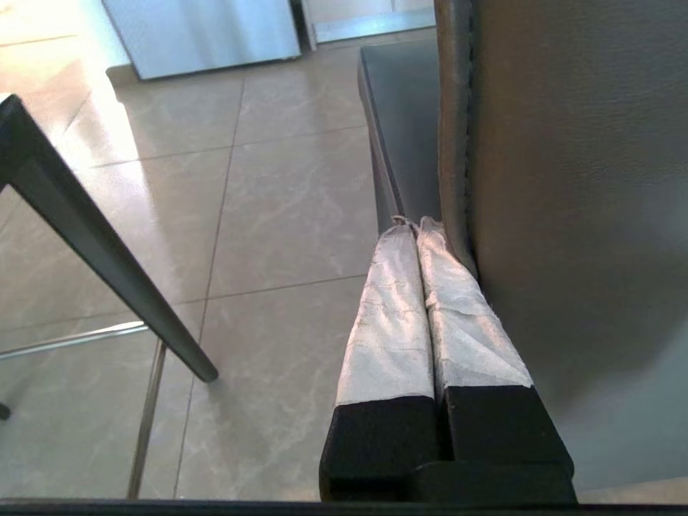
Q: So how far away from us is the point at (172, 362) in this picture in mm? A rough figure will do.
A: 967 millimeters
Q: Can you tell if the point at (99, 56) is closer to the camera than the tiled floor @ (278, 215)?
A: No
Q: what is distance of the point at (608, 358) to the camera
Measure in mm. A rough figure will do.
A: 139 millimeters
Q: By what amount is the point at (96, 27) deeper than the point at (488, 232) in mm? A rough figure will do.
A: 1635 millimeters
